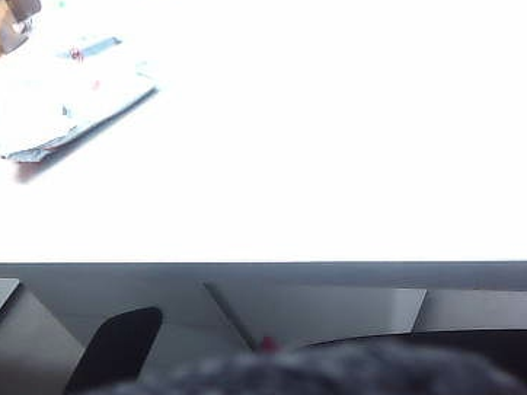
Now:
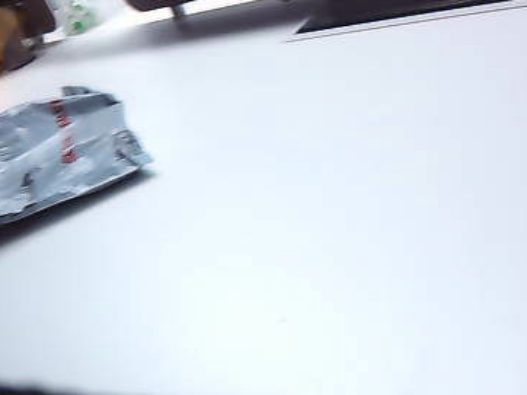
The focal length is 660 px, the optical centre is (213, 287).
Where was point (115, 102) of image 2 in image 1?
[121, 42]
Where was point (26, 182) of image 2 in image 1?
[65, 112]
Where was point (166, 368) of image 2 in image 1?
[216, 189]
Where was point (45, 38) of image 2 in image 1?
[34, 20]
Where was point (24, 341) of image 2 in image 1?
[99, 210]
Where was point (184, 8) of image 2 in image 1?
out of view
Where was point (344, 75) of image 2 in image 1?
out of view
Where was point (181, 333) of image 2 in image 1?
[221, 169]
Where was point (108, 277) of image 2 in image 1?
[153, 157]
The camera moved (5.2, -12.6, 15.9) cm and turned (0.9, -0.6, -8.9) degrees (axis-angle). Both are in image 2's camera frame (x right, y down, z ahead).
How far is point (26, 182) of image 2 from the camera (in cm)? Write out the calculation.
Match in image 1: (65, 112)
Lens distortion: small
Without the rotation = (65, 112) rotated by (-0.9, 0.6, 8.9) degrees = (101, 103)
Parallax in y = 103 − 182 = -79 px
Pixels from centre = 103 − 287 = -184 px
Depth = (focal length × move down − pixels from centre × move ahead) / parallax = (660 × (-12.6) − (-184) × 15.9) / (-79) = (-8316 − (-2925.6)) / (-79) = -5390.4 / (-79) = 68.2 cm
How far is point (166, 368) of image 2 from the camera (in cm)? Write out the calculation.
Match in image 1: (216, 189)
Lens distortion: small
Without the rotation = (216, 189) rotated by (-0.9, 0.6, 8.9) degrees = (237, 202)
Parallax in y = 202 − 368 = -166 px
Pixels from centre = 202 − 287 = -85 px
Depth = (focal length × move down − pixels from centre × move ahead) / parallax = (660 × (-12.6) − (-85) × 15.9) / (-166) = (-8316 − (-1351.5)) / (-166) = -6964.5 / (-166) = 42.0 cm
